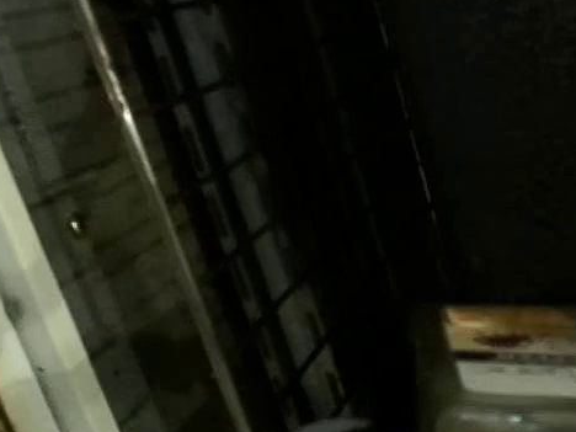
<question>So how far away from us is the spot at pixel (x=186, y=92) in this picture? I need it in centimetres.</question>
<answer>Maybe 30.5 centimetres.</answer>
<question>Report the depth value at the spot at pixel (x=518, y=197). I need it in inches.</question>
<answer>15.7 inches.</answer>
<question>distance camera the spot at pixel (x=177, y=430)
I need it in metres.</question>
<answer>0.272 metres from the camera.</answer>
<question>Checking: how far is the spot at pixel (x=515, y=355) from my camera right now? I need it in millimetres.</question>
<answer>Roughly 160 millimetres.</answer>
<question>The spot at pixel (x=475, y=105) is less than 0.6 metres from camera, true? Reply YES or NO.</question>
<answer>YES</answer>
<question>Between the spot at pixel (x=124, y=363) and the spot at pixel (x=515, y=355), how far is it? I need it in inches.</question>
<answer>approx 5.2 inches</answer>
